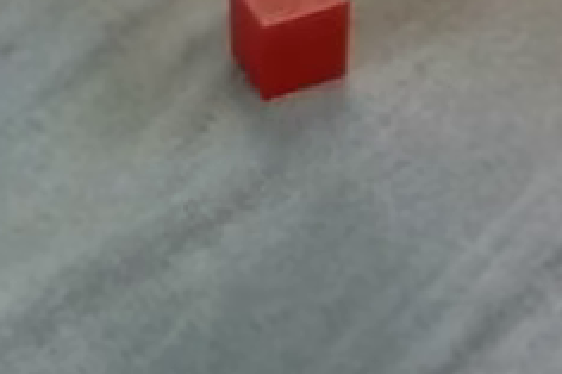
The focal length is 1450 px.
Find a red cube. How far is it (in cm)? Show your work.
Position in the image: (289, 5)
Edges: (232, 42), (349, 8)
Size in pixels = √((349 − 232)² + (42 − 8)²) = 122 px
True size ≈ 4.5 cm
Depth = focal length × true size / size in pixels = 1450 × 4.5 / 122 = 53.5 cm
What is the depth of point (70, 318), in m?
0.47
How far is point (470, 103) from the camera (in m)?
0.54
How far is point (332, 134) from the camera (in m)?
0.53
